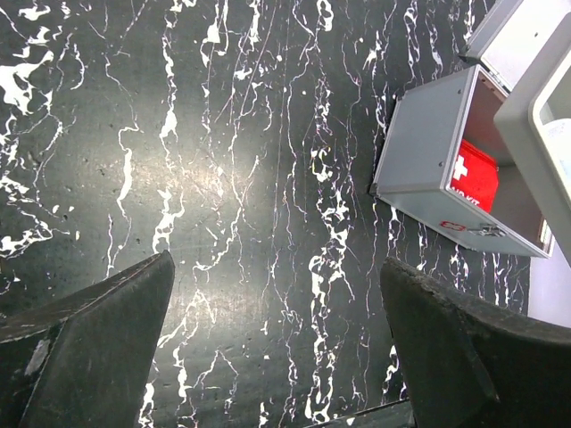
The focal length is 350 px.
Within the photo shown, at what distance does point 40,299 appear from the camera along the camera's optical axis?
293 mm

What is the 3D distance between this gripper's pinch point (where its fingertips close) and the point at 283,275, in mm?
266

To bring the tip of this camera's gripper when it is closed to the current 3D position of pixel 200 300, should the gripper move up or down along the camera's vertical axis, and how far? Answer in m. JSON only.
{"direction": "down", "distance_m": 0.068}

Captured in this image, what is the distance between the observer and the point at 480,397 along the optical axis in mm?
74

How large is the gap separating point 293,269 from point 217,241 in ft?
0.338

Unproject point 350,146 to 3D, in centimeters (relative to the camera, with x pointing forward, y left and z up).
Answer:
(45.7, -9.3, 9.1)

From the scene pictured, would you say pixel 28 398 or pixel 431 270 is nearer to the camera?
pixel 28 398

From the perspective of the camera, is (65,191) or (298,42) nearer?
(65,191)

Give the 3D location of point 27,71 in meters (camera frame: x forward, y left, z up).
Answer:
(0.286, 0.209, 0.120)

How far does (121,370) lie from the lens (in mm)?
102

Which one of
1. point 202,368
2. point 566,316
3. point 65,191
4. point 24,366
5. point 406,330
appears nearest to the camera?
point 24,366

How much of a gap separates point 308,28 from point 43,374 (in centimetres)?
44.7

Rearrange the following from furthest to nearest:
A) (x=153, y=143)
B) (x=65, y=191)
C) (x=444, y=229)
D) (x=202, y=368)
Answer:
(x=444, y=229), (x=202, y=368), (x=153, y=143), (x=65, y=191)

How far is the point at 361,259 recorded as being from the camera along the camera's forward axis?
0.471 metres

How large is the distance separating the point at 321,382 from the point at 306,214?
21.5 centimetres

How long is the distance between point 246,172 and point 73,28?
203 mm

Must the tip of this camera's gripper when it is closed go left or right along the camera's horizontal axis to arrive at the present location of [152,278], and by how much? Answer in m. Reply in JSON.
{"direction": "left", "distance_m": 0.044}

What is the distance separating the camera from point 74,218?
1.001ft

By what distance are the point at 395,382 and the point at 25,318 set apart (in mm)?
535

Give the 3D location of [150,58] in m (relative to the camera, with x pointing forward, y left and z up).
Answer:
(0.333, 0.124, 0.152)

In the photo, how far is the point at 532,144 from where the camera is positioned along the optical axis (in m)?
0.261

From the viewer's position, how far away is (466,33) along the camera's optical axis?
577mm

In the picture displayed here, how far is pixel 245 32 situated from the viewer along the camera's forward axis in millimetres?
382

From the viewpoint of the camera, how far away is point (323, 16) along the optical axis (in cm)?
43.3

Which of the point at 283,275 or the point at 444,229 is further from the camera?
the point at 444,229

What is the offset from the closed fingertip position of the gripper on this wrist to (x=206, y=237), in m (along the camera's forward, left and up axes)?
(0.215, 0.074, -0.003)

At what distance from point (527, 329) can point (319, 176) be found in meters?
0.371
